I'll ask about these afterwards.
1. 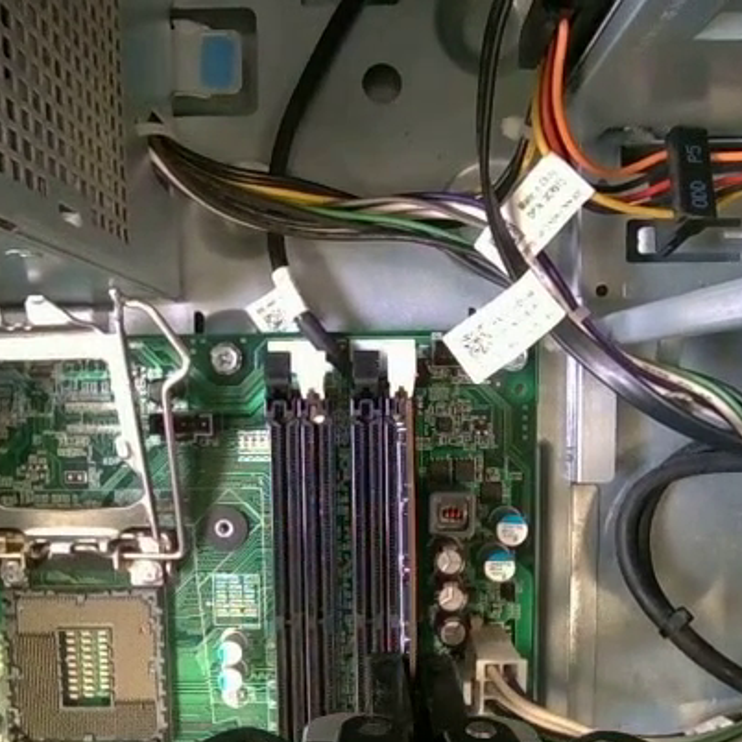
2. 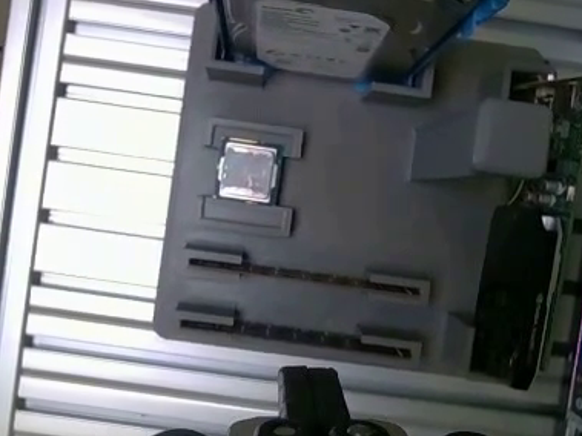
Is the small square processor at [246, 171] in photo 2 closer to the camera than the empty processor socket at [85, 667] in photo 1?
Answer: no
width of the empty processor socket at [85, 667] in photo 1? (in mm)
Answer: 38mm
